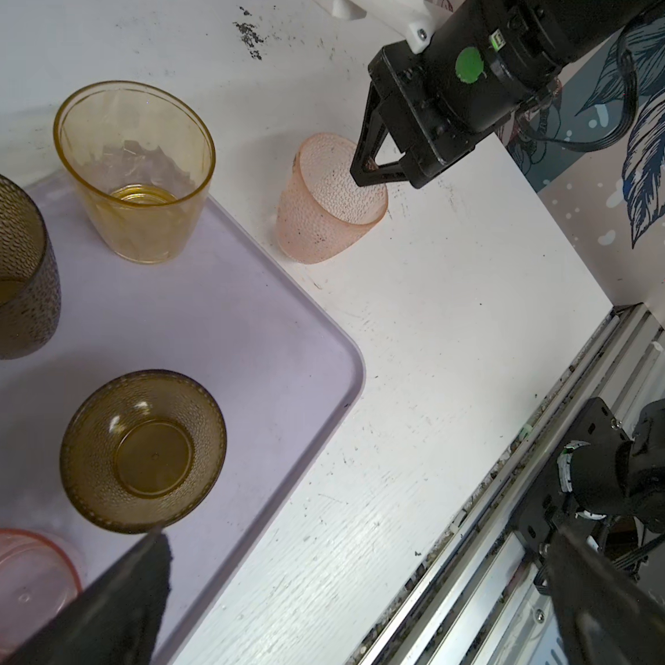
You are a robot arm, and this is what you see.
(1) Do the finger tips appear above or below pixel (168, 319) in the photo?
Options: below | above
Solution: below
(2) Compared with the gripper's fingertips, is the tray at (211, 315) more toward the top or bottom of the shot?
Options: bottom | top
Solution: top
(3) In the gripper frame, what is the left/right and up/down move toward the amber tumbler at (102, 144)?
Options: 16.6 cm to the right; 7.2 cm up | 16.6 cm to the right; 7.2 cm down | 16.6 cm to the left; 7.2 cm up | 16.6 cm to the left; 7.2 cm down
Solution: 16.6 cm to the left; 7.2 cm up
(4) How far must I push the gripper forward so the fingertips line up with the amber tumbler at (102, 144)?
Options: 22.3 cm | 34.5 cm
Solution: 22.3 cm
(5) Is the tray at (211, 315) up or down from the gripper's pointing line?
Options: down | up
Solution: down
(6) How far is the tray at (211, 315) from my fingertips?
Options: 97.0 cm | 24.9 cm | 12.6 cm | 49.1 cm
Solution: 24.9 cm
